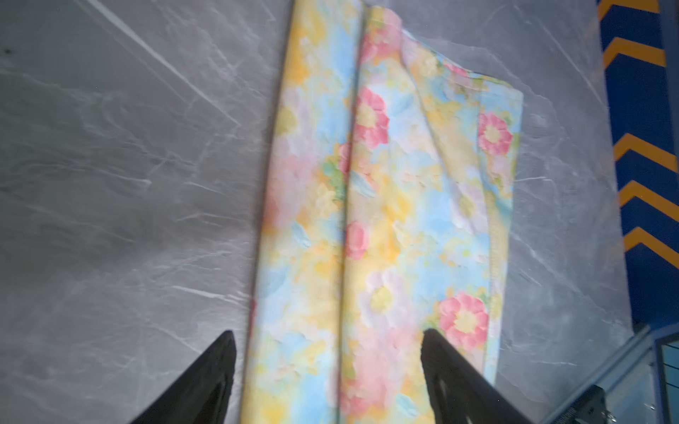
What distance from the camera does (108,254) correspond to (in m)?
0.146

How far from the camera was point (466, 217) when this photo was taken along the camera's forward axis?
0.720 ft

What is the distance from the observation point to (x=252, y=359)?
167 millimetres

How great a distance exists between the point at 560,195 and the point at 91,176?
0.519 meters

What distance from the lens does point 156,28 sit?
0.522 feet

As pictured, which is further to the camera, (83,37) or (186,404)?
(83,37)

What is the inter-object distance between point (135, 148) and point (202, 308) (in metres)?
0.108

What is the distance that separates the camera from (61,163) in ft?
0.457

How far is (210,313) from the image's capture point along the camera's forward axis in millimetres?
168

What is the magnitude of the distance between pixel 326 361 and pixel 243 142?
170 millimetres

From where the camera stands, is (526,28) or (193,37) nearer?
(193,37)

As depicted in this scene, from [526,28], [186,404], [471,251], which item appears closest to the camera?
[186,404]

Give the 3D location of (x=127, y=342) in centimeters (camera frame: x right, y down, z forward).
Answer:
(-12.8, 7.9, 14.9)

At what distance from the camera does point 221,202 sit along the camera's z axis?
172 mm

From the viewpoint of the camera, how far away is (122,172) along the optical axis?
0.150 m

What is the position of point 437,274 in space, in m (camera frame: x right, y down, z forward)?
(0.096, 0.056, 0.214)

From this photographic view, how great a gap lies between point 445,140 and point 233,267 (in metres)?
0.224
